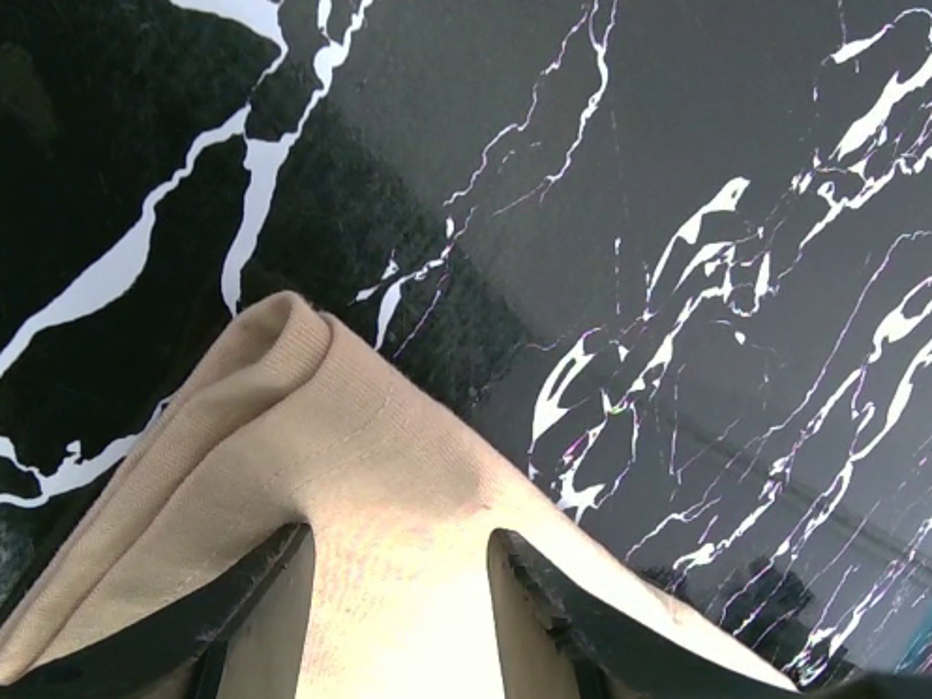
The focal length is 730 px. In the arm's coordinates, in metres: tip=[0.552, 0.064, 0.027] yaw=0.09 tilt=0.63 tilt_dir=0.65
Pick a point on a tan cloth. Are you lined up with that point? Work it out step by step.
Tan cloth: at (291, 428)
Going straight down, the gripper lands at: (376, 520)
Gap right in the image ≈ -0.018 m
Gap up in the image ≈ 0.028 m
Image right, in the arm's axes = (cos(yaw), sin(yaw)) = (cos(0.09), sin(0.09)) = (0.996, 0.090)
Image up, in the arm's axes = (-sin(yaw), cos(yaw)) = (-0.090, 0.996)
Move = gap right × image right + gap up × image up = -0.018 × (0.996, 0.090) + 0.028 × (-0.090, 0.996) = (-0.020, 0.026) m
Goal = tip + move = (0.552, 0.064) + (-0.020, 0.026) = (0.532, 0.090) m
Distance to move = √((-0.020)² + 0.026²) = 0.033 m
Lined up (within 0.02 m)? 0.033 ≥ 0.02, so no
